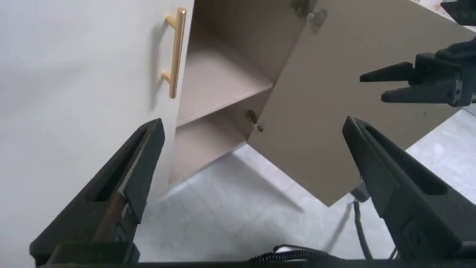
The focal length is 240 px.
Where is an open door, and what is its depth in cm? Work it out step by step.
Location: (349, 88)
Edges: (287, 61), (428, 132)
Size in the image = sqrt((428 - 287)^2 + (132 - 61)^2) = 158 px
Physical size ≈ 39.6 cm
Distance from the camera = focal length * physical size / size in the image = 240 * 39.6 / 158 = 60.2 cm
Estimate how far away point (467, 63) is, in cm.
31.5
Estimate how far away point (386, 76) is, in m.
0.396
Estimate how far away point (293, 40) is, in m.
0.686
